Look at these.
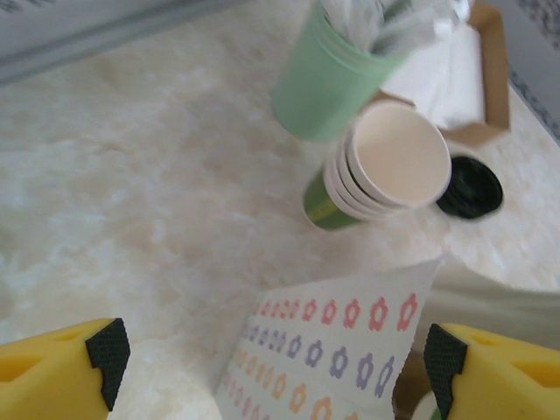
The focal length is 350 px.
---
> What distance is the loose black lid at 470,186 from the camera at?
45.7 centimetres.
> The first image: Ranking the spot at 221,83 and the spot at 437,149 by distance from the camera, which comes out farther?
The spot at 221,83.
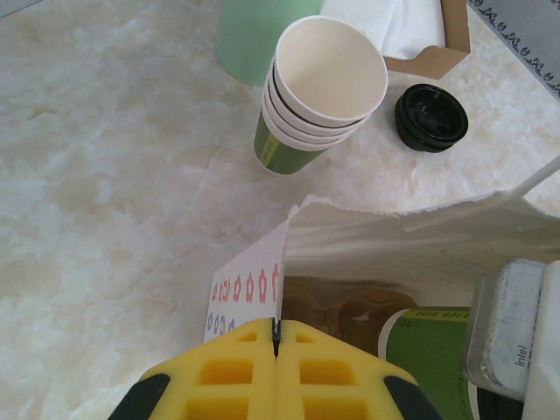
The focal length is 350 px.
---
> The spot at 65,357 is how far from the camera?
30.2 centimetres.
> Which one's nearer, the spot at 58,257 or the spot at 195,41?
The spot at 58,257.
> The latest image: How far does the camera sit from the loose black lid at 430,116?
43.8 centimetres.
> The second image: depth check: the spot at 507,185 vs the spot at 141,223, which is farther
The spot at 507,185.
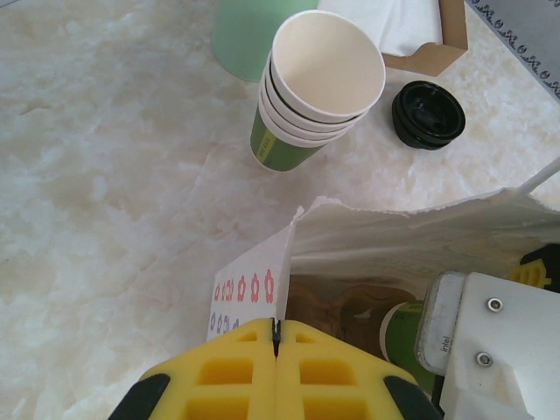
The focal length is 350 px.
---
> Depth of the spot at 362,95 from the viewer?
26.8 centimetres.
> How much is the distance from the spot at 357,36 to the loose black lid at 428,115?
21.8 centimetres.
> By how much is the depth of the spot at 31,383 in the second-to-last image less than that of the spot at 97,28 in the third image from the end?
11.8 centimetres.
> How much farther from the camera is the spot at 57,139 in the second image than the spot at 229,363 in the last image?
27.3 centimetres.
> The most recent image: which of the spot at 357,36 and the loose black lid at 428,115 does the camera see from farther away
The loose black lid at 428,115.
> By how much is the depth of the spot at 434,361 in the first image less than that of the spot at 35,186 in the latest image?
23.4 centimetres.
